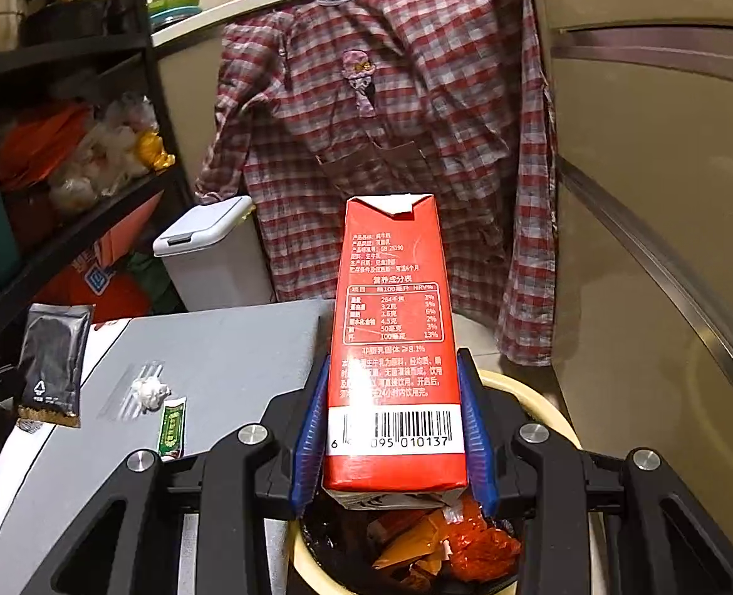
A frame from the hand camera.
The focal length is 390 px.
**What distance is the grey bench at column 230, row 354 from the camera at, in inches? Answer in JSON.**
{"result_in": 17.9}

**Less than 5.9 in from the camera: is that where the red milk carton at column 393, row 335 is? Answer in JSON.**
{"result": true}

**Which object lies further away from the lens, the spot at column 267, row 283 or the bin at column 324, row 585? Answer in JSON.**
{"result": "spot at column 267, row 283"}

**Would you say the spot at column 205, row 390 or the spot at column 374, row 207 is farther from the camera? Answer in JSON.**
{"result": "spot at column 205, row 390"}

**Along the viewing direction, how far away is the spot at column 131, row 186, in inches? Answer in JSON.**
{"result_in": 30.3}

